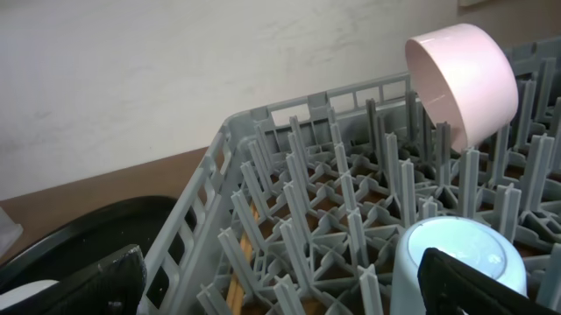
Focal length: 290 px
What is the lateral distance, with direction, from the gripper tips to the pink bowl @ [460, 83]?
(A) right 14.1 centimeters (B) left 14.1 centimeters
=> A
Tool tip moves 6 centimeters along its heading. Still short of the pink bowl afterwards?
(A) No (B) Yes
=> B
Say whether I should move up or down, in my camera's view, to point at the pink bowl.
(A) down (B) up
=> B
